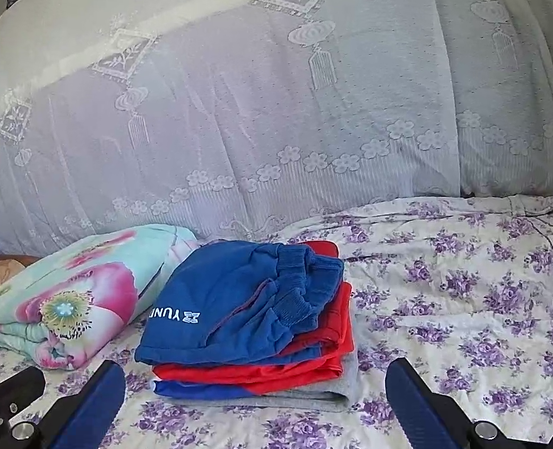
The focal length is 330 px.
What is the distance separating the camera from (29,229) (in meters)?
0.87

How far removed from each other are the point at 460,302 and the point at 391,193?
0.24 meters

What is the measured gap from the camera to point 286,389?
0.33 meters

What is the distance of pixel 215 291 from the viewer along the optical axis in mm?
373

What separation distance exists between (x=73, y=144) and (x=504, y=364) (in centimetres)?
102.9

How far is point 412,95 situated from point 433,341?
42.1 cm

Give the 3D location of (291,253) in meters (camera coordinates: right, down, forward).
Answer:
(0.017, 0.032, 0.358)

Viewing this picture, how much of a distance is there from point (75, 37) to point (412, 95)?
874 millimetres

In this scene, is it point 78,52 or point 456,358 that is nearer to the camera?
point 456,358

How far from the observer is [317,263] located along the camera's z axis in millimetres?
349

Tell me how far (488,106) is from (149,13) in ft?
2.58

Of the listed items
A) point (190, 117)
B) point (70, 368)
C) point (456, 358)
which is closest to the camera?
point (456, 358)

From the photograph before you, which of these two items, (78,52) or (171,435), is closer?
(171,435)

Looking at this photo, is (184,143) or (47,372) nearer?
(47,372)

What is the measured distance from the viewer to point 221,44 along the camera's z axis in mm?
645

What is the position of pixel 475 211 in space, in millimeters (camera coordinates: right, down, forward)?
(371, -37, 531)

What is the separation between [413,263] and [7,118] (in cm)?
119.0

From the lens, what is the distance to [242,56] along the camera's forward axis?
0.64 metres

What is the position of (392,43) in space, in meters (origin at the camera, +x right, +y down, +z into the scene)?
(0.222, -0.350, 0.527)

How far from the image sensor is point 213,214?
73.8cm

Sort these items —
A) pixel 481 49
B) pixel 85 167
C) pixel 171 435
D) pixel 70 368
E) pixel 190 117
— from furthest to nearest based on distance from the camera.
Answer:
pixel 85 167 → pixel 190 117 → pixel 481 49 → pixel 70 368 → pixel 171 435

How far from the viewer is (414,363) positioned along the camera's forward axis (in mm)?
363

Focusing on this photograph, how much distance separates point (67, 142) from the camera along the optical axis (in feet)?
2.47
